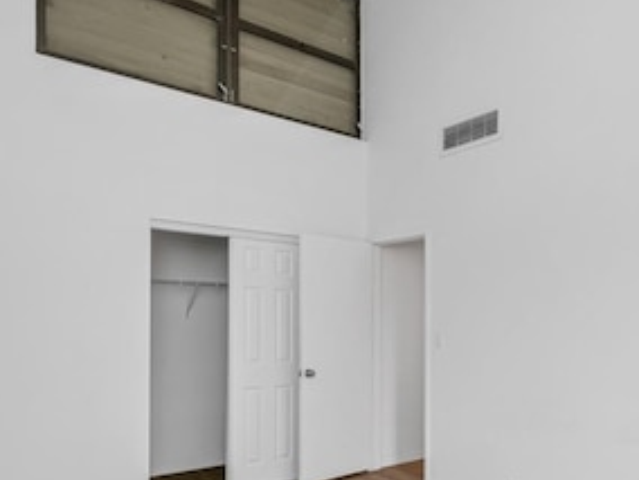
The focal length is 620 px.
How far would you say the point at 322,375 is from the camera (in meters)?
5.39

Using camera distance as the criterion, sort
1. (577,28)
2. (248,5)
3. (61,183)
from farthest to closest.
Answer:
1. (248,5)
2. (61,183)
3. (577,28)

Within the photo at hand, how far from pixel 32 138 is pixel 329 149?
7.41 ft

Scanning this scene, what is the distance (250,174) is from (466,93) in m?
1.86

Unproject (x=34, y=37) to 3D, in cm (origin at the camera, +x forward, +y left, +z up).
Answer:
(476, 174, 126)

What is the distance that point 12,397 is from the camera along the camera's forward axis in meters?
4.40

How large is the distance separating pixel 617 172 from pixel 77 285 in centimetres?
362

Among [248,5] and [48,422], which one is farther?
[248,5]

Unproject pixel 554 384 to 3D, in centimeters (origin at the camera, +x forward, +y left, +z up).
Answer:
(386, -157, -96)

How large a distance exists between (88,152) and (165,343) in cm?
182

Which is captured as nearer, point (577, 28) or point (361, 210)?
point (577, 28)

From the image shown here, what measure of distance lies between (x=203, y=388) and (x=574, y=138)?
3.95 metres

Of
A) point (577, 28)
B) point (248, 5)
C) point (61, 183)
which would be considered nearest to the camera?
point (577, 28)

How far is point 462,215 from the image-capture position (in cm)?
483

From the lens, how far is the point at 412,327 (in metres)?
6.07

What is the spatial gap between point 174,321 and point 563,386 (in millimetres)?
3541

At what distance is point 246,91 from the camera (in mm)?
5571

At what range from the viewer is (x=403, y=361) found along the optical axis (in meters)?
5.99

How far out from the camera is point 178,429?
19.3 feet

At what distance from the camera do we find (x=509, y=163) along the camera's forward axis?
4.42 meters

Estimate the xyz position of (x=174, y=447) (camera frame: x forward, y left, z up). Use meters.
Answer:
(5.84, 1.24, -1.88)

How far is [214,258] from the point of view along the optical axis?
609cm

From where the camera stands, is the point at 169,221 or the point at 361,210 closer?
the point at 169,221
